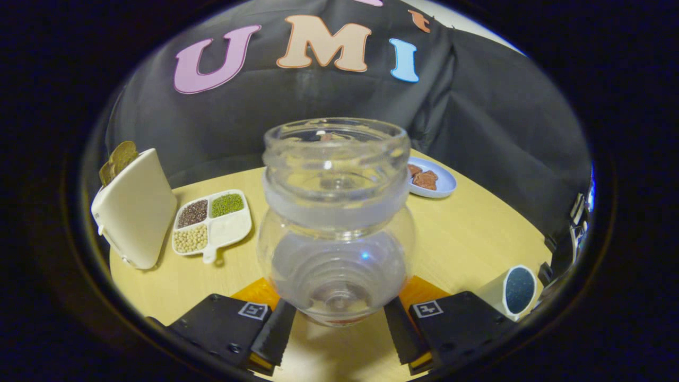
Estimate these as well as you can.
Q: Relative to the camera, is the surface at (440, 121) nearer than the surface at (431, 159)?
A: no
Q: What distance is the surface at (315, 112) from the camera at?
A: Depth: 49.5 cm.
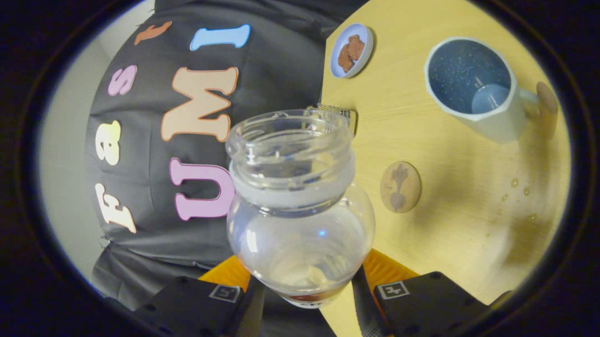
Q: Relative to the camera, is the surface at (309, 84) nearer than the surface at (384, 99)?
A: no
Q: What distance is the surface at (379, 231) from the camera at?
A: Depth: 26.0 cm.
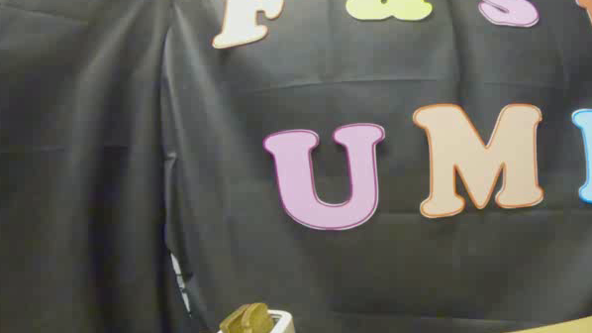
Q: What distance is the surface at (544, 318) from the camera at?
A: Depth: 58.9 cm.
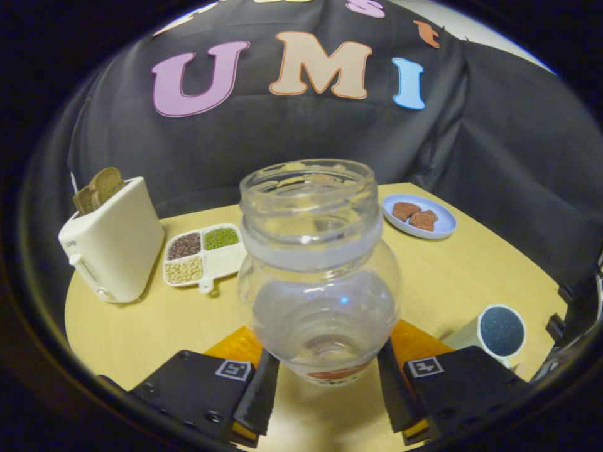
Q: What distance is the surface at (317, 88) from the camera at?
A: Depth: 47.9 cm.
